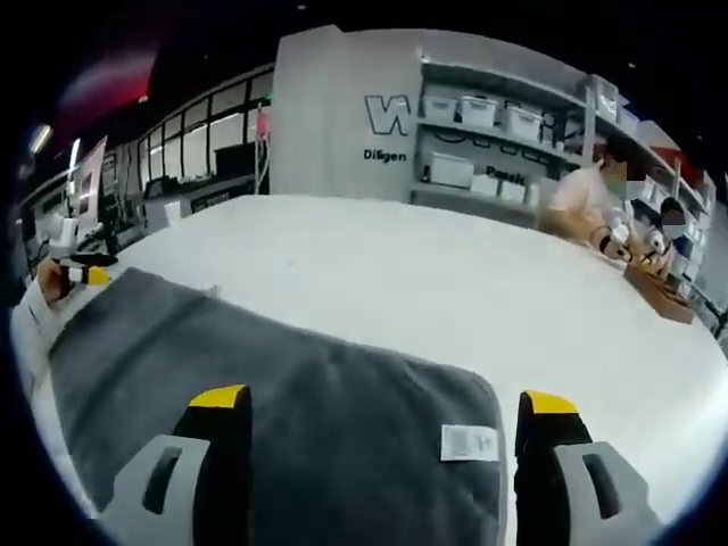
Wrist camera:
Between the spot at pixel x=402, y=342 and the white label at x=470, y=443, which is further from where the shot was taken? The spot at pixel x=402, y=342 is further.
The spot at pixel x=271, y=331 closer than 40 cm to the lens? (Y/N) Y
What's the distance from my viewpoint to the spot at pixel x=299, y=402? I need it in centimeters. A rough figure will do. 18 cm from the camera.
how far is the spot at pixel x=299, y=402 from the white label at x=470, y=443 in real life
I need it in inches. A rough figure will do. The distance is about 6 in.
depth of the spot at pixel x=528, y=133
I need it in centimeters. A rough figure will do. Close to 135 cm.
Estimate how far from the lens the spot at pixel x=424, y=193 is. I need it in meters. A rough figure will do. That's 2.22 m.
